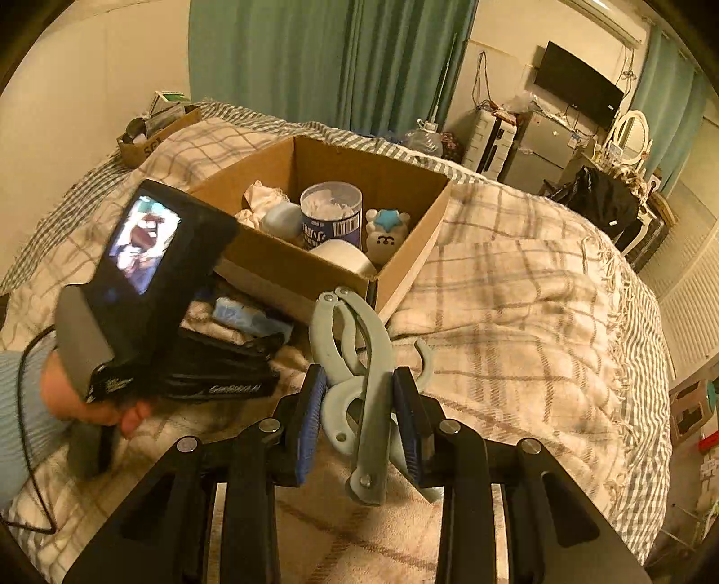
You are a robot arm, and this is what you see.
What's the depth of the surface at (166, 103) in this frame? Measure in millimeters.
423
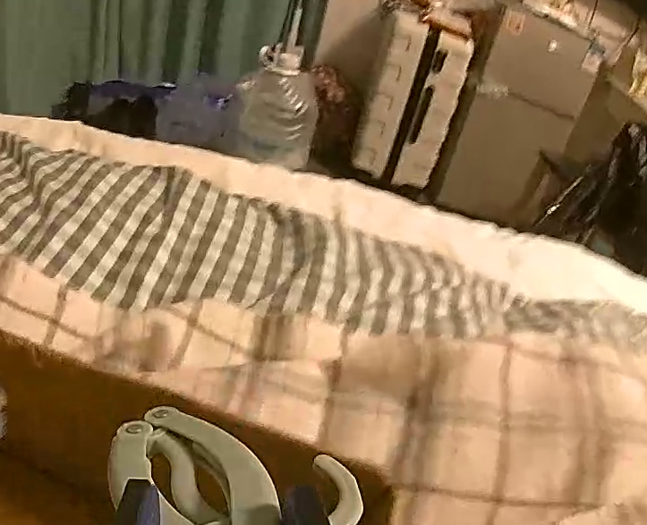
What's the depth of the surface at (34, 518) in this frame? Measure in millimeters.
219
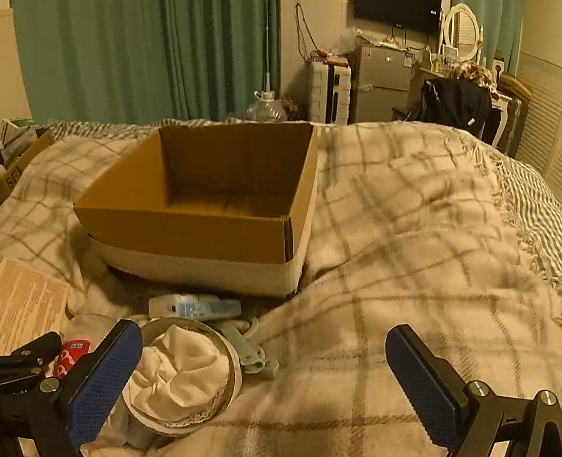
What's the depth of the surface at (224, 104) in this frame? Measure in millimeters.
2319
